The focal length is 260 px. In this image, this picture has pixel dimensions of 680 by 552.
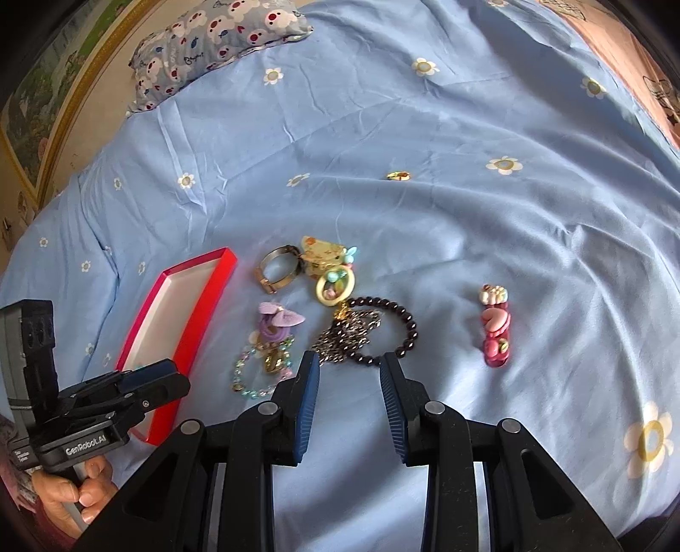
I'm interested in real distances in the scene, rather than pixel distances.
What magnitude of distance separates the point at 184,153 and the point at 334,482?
2.355 feet

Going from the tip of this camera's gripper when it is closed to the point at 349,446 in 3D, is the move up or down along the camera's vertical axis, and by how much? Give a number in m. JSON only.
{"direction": "down", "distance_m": 0.057}

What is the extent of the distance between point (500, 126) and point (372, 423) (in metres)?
0.45

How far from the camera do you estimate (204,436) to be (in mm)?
64

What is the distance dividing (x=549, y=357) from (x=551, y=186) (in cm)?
17.9

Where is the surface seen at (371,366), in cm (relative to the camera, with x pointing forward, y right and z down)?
(17.3, 1.8, 5.2)

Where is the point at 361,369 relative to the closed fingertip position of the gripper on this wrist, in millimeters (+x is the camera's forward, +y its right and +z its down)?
(46, 10, 18)

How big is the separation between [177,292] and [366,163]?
389 mm

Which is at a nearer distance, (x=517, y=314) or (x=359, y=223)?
(x=517, y=314)

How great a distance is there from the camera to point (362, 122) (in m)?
0.41

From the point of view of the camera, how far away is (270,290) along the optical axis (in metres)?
0.28

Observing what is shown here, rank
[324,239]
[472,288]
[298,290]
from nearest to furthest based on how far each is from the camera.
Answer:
1. [472,288]
2. [298,290]
3. [324,239]

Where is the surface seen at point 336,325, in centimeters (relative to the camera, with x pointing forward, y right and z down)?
(20.7, -0.7, 2.8)

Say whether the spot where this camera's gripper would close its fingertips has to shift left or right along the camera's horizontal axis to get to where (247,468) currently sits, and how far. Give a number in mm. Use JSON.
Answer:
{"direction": "left", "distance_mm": 26}

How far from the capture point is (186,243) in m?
0.55

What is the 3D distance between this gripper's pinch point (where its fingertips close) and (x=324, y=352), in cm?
7.3

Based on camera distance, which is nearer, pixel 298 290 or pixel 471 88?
pixel 298 290

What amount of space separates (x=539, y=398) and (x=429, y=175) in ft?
0.89

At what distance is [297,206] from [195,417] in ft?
1.00

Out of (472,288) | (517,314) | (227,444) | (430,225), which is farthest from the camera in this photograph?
(430,225)

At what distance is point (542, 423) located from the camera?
3.85 inches

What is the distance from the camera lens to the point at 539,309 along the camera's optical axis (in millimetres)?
136

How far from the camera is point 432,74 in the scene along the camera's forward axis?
13.12 inches

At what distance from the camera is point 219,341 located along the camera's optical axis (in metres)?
0.27

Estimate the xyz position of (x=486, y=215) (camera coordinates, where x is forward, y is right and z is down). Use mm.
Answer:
(197, 122, -65)

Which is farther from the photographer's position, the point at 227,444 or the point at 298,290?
the point at 298,290

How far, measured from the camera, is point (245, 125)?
1.562 feet
